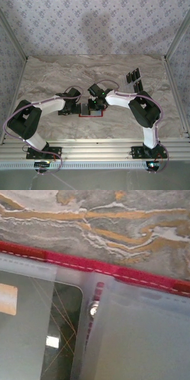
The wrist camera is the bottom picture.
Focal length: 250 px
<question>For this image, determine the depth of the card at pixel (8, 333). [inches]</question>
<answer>Approximately 3.8 in</answer>
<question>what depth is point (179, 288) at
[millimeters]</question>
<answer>Approximately 77 mm</answer>
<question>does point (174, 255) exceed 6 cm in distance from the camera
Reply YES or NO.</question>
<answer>YES</answer>
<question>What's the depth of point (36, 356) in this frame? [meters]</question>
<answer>Approximately 0.095 m</answer>
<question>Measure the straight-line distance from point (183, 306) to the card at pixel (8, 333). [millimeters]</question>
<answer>Approximately 65 mm</answer>
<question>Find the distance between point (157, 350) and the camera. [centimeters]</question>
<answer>Approximately 8.2 cm</answer>
